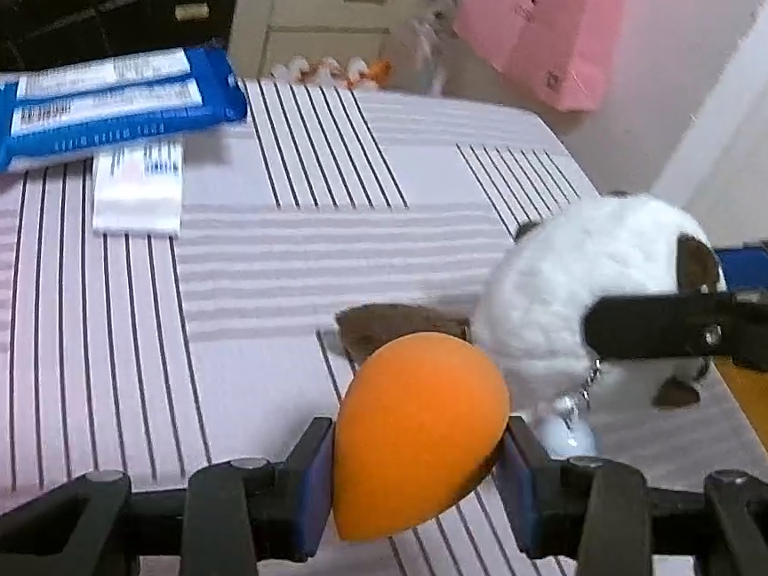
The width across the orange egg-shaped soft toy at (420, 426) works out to 35 mm.
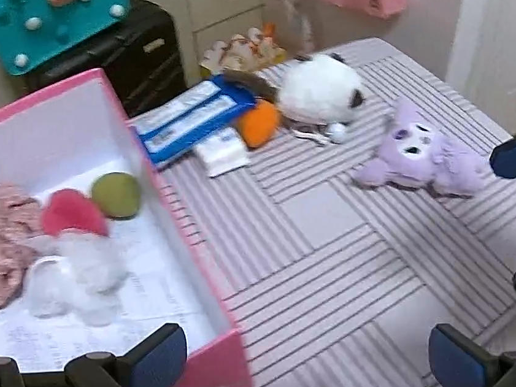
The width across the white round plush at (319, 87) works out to 68 mm.
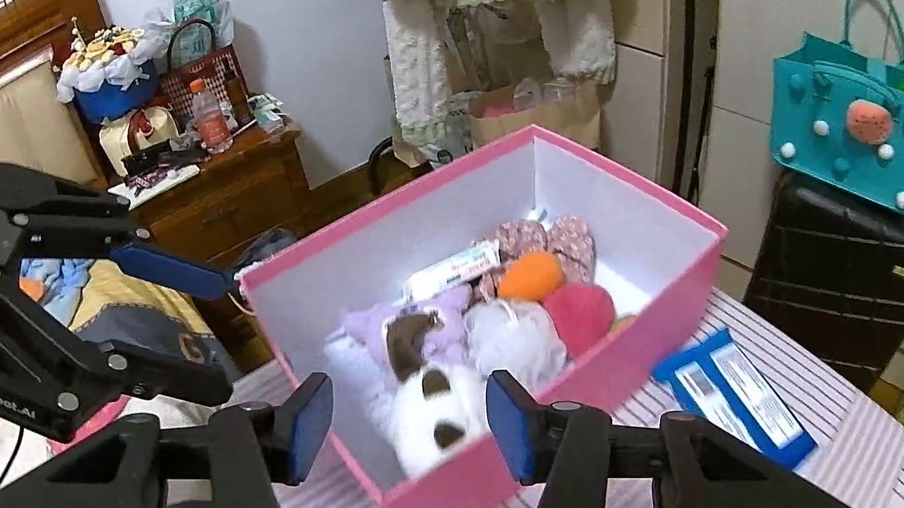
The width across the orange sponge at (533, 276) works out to 49 mm.
